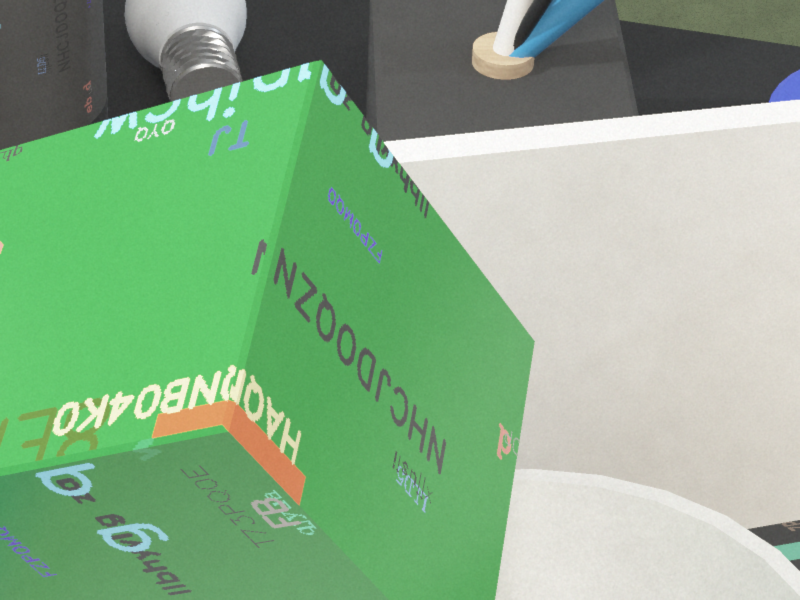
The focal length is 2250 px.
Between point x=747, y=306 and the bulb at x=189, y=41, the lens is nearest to point x=747, y=306.
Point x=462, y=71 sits 671 mm from the camera.
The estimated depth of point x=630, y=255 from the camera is 495 mm.
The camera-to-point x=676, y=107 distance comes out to 794 mm.
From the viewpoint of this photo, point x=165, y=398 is 312 mm away.
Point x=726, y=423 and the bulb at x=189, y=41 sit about 290 mm from each other.
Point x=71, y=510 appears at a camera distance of 325 mm.
